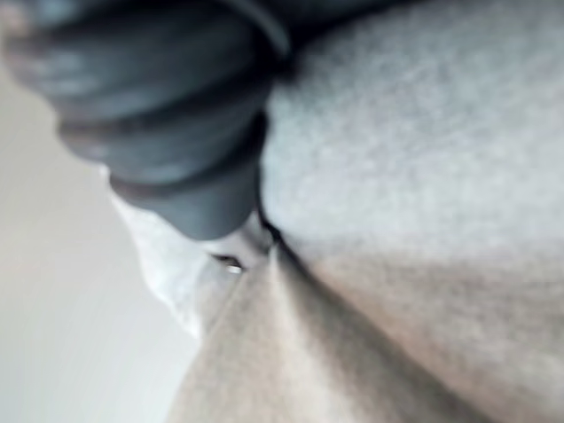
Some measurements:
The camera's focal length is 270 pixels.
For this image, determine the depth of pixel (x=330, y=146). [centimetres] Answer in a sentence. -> Pixel (x=330, y=146) appears at a camera distance of 6.3 cm.
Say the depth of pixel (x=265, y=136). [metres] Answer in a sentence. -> In camera coordinates, pixel (x=265, y=136) has a depth of 0.069 m.
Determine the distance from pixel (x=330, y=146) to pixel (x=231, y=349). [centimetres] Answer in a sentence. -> The distance of pixel (x=330, y=146) from pixel (x=231, y=349) is about 6.1 cm.
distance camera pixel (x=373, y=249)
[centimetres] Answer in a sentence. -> The estimated depth of pixel (x=373, y=249) from the camera is 6.6 cm.
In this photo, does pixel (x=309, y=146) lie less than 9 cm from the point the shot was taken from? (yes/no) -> yes
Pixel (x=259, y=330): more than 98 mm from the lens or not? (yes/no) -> no
